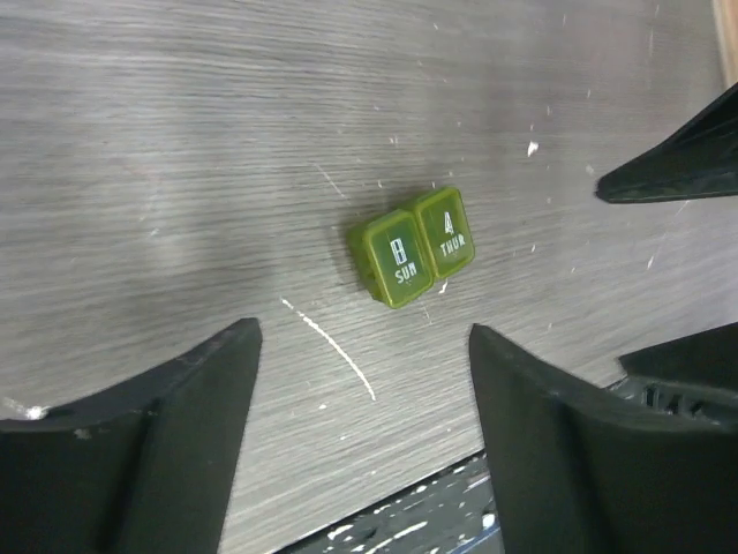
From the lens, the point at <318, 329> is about 0.216 m away.
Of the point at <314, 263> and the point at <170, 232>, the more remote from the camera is the point at <314, 263>.
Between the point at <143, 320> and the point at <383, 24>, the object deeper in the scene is the point at <383, 24>.
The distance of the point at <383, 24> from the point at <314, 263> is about 0.116 m.
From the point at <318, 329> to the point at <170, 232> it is 0.080 m.
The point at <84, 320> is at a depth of 0.162 m.
